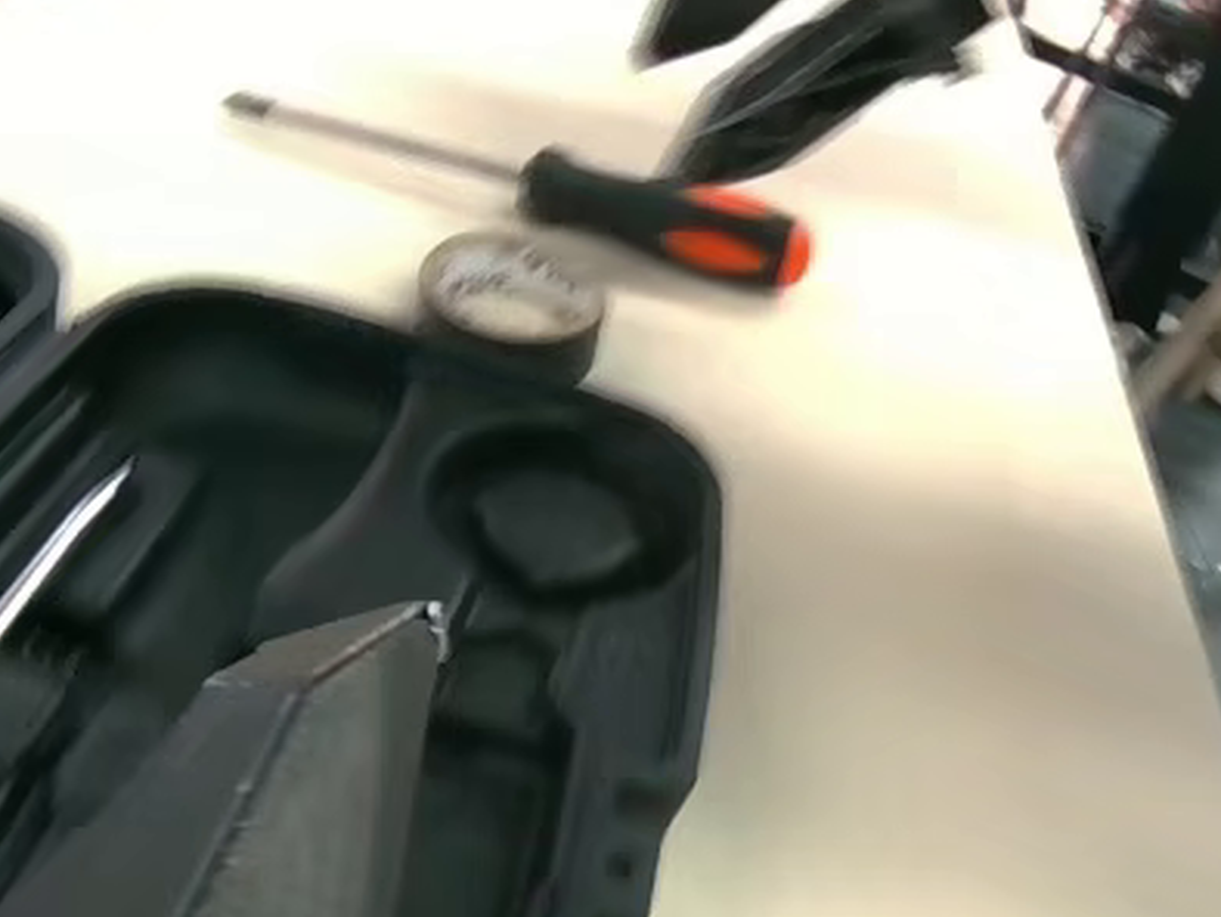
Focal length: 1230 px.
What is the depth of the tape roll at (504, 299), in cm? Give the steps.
Real span ~ 4.6 cm
Edges: (423, 272), (600, 331)
Span in the image = sqrt((600 - 423)**2 + (331 - 272)**2) = 187 px
Distance = focal length * real span / span in the image = 1230 * 4.6 / 187 = 30.3 cm
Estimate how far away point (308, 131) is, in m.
0.351
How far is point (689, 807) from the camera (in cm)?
22.5
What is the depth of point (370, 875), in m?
0.085
